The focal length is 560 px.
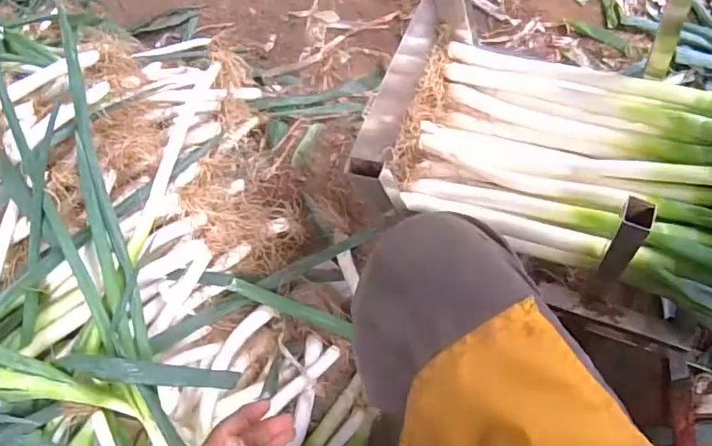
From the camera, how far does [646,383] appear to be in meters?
0.678

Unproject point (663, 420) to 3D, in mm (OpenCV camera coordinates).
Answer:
(431, 264, 668)

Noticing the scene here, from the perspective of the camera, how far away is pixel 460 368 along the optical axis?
351mm

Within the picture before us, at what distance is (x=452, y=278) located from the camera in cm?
36.6

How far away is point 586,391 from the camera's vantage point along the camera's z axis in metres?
0.346

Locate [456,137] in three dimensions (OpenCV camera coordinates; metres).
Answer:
(0.120, -0.106, 0.677)

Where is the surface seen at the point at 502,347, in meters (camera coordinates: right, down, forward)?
(0.096, 0.080, 0.352)

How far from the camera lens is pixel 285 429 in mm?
452

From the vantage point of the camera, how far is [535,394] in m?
0.336

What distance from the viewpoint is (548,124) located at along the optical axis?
660mm

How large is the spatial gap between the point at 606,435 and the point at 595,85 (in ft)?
1.481

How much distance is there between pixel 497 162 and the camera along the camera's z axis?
64.8cm

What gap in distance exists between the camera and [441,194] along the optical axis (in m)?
0.651
